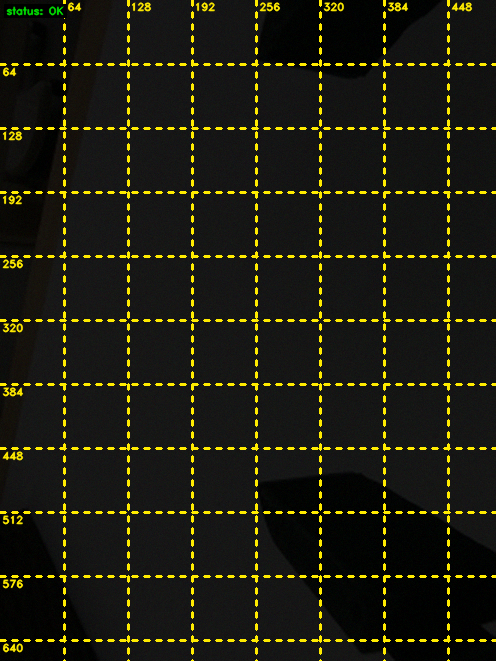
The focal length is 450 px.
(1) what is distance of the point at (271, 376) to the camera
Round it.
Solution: 25 cm.
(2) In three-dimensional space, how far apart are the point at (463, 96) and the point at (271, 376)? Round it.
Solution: 16 cm.
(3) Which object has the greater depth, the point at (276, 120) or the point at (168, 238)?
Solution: The point at (168, 238).
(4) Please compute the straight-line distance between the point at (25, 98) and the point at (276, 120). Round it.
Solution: 174 cm.
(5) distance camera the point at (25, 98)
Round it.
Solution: 158 cm.
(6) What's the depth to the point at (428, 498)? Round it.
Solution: 19 cm.
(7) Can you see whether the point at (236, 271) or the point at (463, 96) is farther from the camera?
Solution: The point at (236, 271).
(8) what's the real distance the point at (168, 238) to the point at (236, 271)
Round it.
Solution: 7 cm.
